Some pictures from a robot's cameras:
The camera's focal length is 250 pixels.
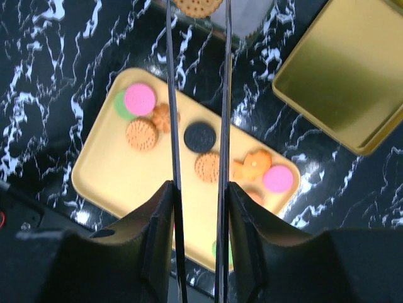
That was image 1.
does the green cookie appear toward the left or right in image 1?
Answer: Left.
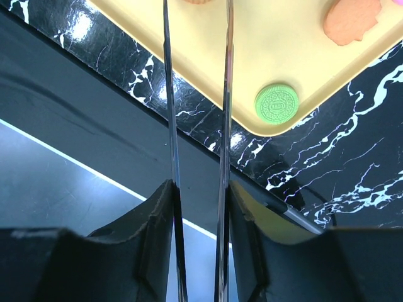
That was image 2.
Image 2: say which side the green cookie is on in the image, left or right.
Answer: Right.
